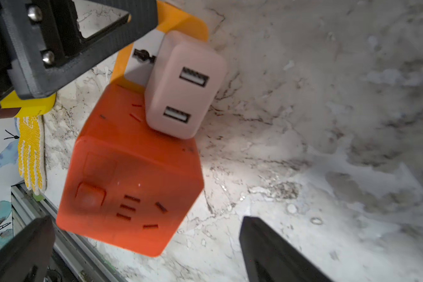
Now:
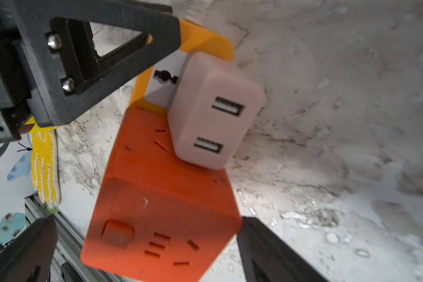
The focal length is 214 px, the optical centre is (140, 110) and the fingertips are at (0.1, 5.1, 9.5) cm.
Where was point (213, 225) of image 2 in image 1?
[179, 188]
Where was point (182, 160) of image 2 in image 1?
[153, 129]
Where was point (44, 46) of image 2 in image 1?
[24, 17]
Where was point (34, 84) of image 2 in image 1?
[14, 54]
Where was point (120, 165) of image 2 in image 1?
[92, 129]
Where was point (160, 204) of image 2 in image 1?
[130, 167]
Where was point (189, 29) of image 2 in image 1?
[167, 9]
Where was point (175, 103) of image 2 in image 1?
[151, 79]
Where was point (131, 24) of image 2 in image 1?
[111, 1]
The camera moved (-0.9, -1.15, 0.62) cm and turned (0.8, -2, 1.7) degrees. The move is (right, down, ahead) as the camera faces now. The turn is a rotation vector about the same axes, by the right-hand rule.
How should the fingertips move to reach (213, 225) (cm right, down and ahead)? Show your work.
In image 1: (179, 188)
Lens distortion: small
Without the rotation = (179, 188) rotated by (-0.8, 2, -1.7) degrees = (189, 191)
Parallax in y = 191 - 225 = -34 px
Pixels from centre = 191 - 110 = 81 px
Depth = (focal length · move down - pixels from centre · move ahead) / parallax = (214 · (-1.15) - 81 · 0.62) / (-34) = (-246.1 - 50.22) / (-34) = -296.32 / (-34) = 8.7 cm
Right of the camera ≈ 3.0 cm
Down from the camera ≈ 4.4 cm
From the fingertips = (right, down, depth) - fingertips = (3.0, 4.4, 8.7) - (0.1, 5.1, 9.5) = (2.9, -0.7, -0.8) cm
Between the fingers? maybe
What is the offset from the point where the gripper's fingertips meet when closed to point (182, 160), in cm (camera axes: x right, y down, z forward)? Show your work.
In image 1: (153, 129)
Lens distortion: small
Without the rotation = (153, 129) rotated by (-0.8, 2, -1.7) degrees = (161, 132)
Parallax in y = 132 - 160 = -28 px
Pixels from centre = 132 - 110 = 22 px
Depth = (focal length · move down - pixels from centre · move ahead) / parallax = (214 · (-1.15) - 22 · 0.62) / (-28) = (-246.1 - 13.64) / (-28) = -259.74 / (-28) = 9.3 cm
Right of the camera ≈ 1.8 cm
Down from the camera ≈ 2.0 cm
From the fingertips = (right, down, depth) - fingertips = (1.8, 2.0, 9.3) - (0.1, 5.1, 9.5) = (1.7, -3.1, -0.2) cm
Between the fingers? no
